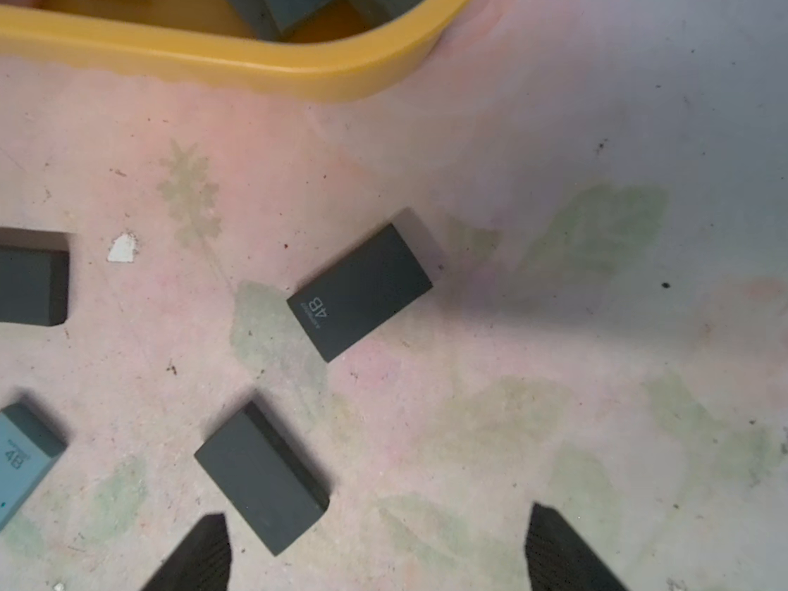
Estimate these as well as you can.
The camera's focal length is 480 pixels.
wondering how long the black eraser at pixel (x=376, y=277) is 44 mm
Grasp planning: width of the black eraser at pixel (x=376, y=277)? 25 mm
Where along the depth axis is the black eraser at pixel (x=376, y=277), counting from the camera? 161 mm
